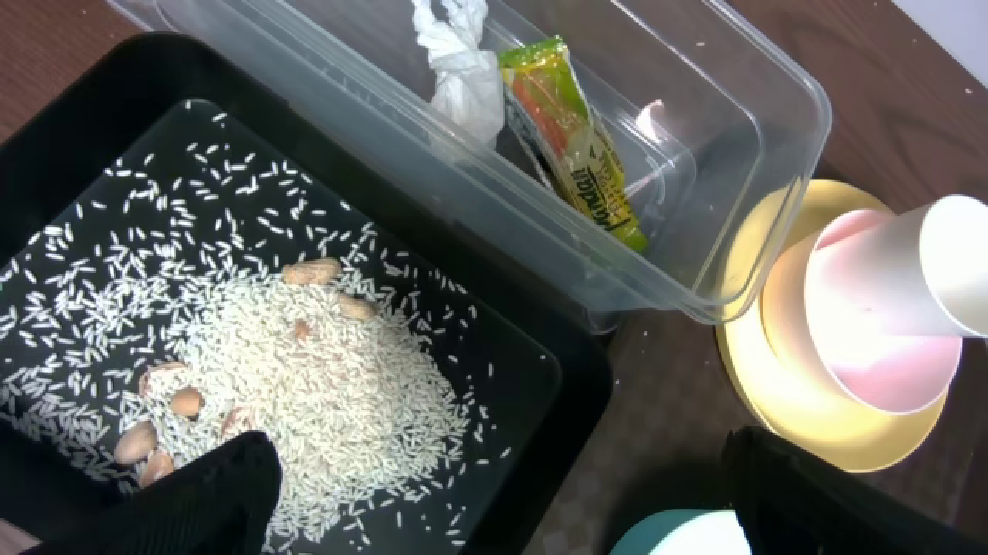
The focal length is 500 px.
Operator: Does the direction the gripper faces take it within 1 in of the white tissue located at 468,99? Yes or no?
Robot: no
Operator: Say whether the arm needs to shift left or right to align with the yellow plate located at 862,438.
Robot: Hmm, right.
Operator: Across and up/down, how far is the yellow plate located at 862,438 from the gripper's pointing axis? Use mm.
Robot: The sideways and vertical offset from the gripper's axis to the yellow plate located at 862,438 is 231 mm to the right and 157 mm down.
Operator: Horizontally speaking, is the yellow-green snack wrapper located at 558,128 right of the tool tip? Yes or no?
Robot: yes
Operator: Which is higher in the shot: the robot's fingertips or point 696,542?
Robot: In the shot, the robot's fingertips appear higher than point 696,542.
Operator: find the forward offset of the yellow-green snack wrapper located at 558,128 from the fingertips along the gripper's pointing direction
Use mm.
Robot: 216 mm in the pointing direction.
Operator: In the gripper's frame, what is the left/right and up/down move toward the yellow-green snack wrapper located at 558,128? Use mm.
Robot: Shift 34 mm to the right and 25 mm up.
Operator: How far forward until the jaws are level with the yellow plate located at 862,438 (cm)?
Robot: 16.8 cm in the pointing direction.
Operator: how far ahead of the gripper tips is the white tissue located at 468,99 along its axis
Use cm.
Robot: 19.8 cm along the approach axis.
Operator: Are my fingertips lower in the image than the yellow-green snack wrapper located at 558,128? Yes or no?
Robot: Yes.
